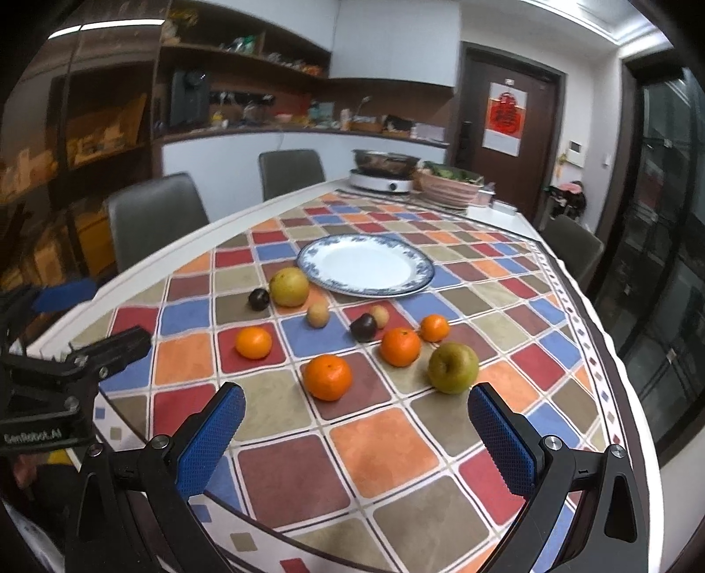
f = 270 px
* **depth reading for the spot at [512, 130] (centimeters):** 173
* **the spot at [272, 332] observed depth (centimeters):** 29
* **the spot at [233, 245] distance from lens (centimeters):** 46
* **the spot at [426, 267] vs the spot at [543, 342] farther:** spot at [426, 267]
